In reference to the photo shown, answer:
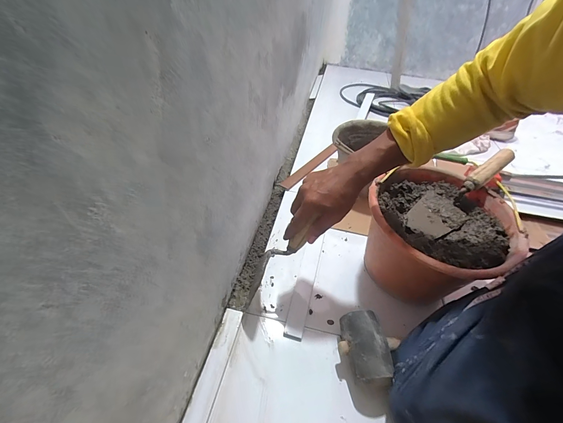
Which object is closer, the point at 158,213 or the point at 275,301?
the point at 158,213

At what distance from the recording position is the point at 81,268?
0.166m

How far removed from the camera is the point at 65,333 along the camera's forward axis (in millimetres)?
162

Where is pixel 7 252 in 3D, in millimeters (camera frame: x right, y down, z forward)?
(-125, 19, 123)

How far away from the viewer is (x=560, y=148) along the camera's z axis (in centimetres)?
106.8

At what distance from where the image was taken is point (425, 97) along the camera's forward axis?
0.393 metres

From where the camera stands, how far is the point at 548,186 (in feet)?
2.645

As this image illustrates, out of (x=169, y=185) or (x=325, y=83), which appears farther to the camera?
(x=325, y=83)

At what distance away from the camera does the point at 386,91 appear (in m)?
1.514

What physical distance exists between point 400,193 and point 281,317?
37.0 centimetres

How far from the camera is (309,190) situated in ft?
1.457

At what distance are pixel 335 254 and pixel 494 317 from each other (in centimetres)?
35.9

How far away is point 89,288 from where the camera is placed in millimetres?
175

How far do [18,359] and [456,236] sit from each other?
23.75 inches

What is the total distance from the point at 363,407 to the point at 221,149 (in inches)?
18.14

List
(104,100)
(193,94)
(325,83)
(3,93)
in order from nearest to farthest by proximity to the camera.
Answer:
(3,93), (104,100), (193,94), (325,83)

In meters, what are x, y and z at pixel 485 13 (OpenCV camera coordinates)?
(1.182, -1.147, 1.571)

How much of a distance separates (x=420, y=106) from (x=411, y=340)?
14.20 inches

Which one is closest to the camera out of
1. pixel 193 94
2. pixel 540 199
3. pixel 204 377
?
pixel 193 94

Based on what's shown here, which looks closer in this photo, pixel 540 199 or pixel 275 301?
pixel 275 301

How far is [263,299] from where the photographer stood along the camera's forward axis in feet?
1.828

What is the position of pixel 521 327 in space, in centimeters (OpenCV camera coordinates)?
(27.6, 13.3, 31.1)

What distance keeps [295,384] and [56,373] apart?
382mm
